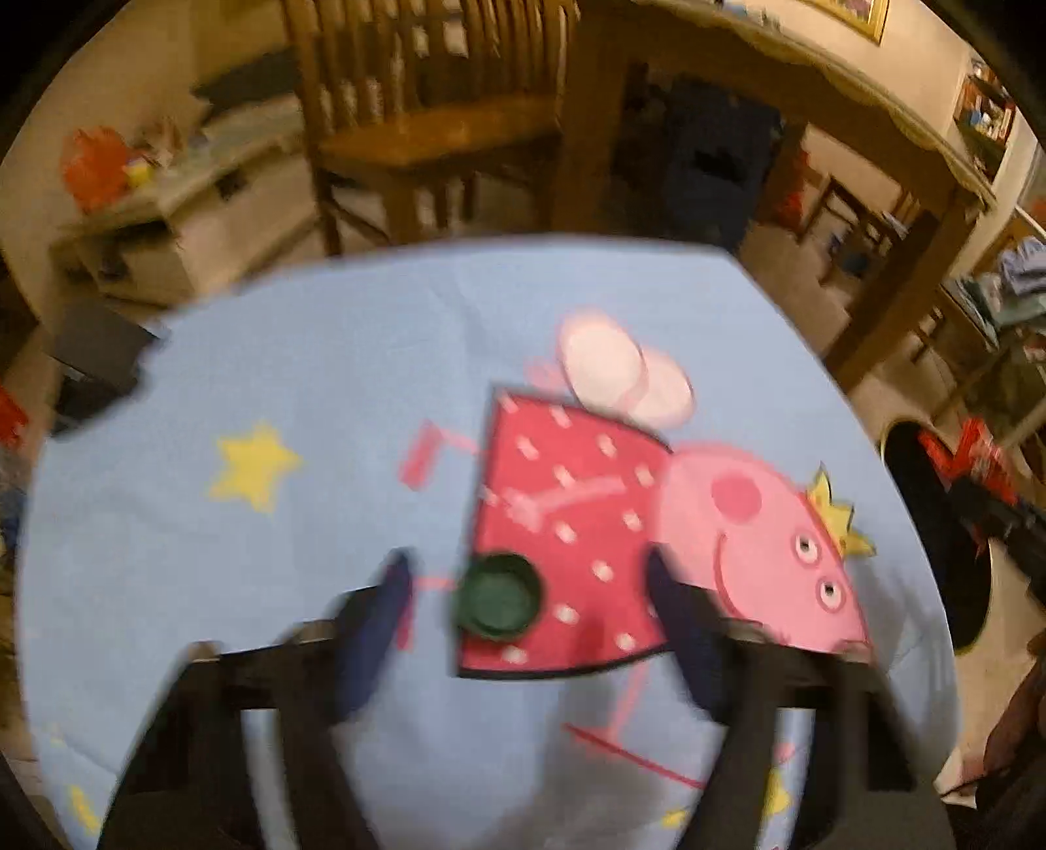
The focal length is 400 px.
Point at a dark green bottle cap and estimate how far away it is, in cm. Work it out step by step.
Pixel: (499, 592)
Edges: (460, 581), (540, 610)
Size in the image = √((540 − 460)² + (610 − 581)²) = 85 px
Actual size ≈ 3.1 cm
Distance from the camera = focal length × actual size / size in the image = 400 × 3.1 / 85 = 14.6 cm
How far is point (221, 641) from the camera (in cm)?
12.0
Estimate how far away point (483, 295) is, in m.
0.233
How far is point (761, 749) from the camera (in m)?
0.042
